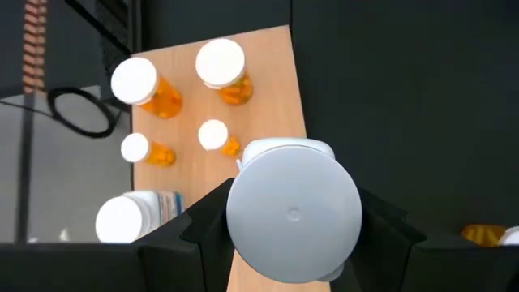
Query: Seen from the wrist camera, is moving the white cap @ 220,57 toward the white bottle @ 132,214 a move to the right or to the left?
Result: Left
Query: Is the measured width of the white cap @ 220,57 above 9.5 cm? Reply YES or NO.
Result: NO
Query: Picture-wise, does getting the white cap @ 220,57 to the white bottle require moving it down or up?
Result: Down
